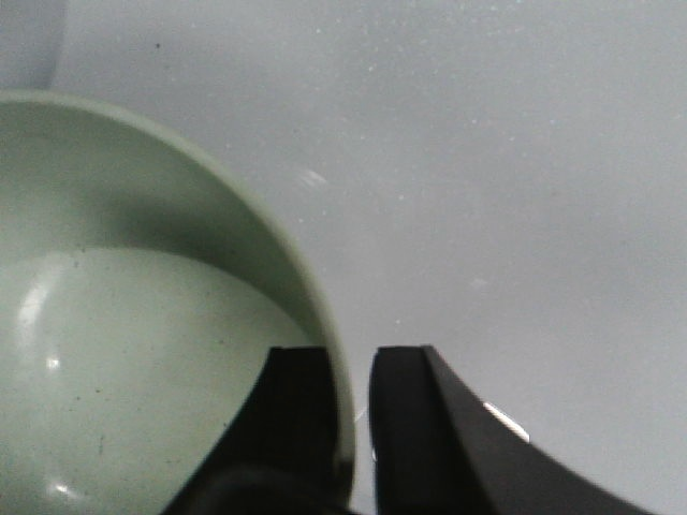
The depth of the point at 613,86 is 14.4 centimeters.
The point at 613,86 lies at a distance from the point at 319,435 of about 12.2 centimeters.
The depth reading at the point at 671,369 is 14.7 centimeters.
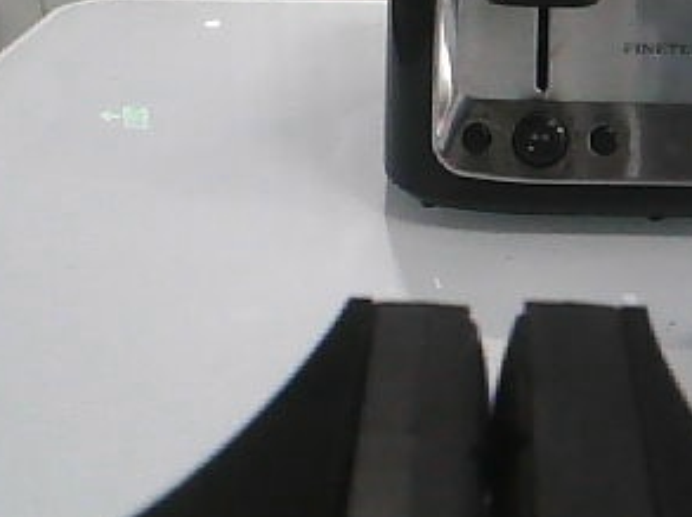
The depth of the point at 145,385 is 46.1 centimeters.
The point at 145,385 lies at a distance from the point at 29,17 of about 104.4 centimeters.
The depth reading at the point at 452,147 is 54.0 centimeters.
